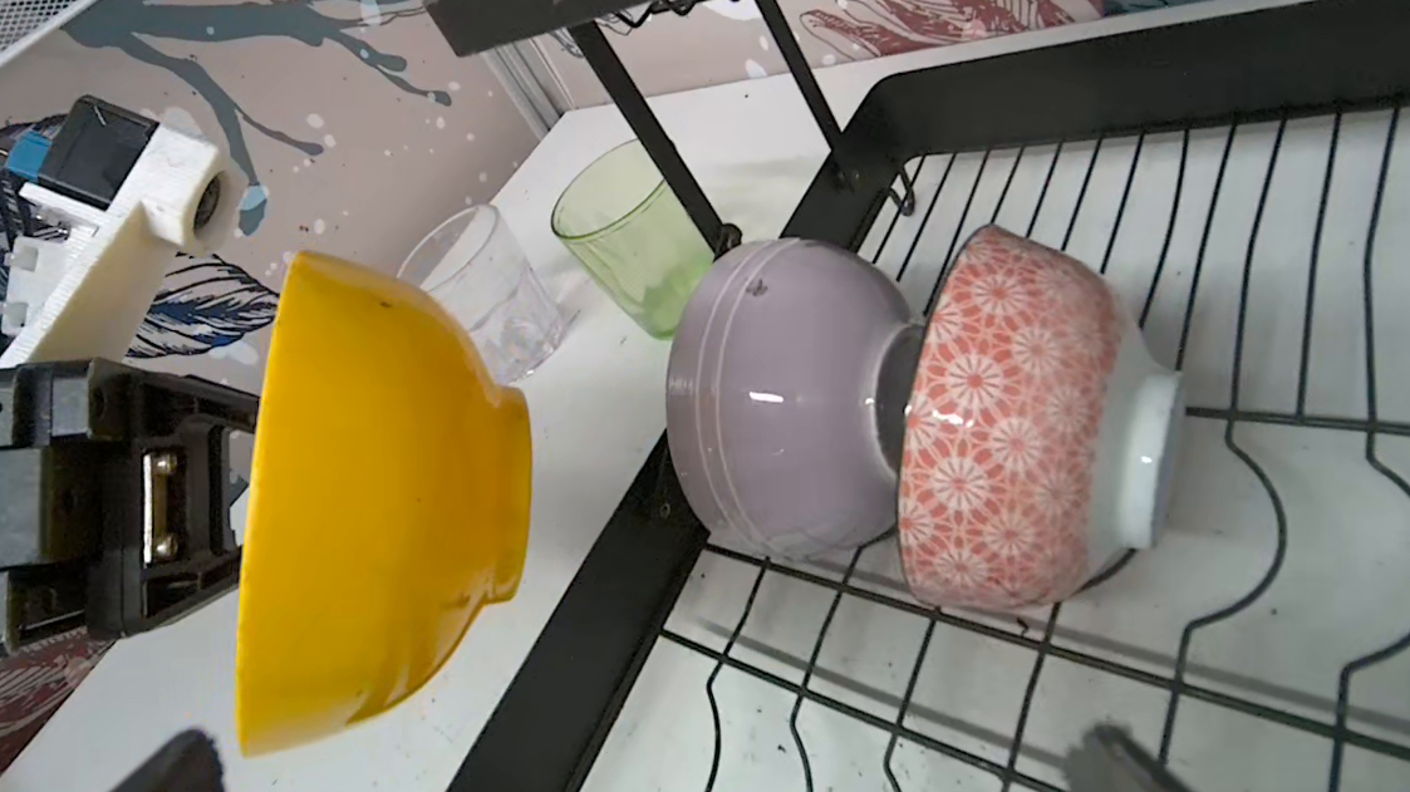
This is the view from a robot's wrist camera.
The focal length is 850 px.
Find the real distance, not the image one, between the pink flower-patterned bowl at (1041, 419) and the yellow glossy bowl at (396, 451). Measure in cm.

16 cm.

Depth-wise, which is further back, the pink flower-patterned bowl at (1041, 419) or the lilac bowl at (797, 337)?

The lilac bowl.

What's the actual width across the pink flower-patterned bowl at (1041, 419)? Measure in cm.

7 cm.

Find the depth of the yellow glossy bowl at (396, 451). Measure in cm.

17 cm.

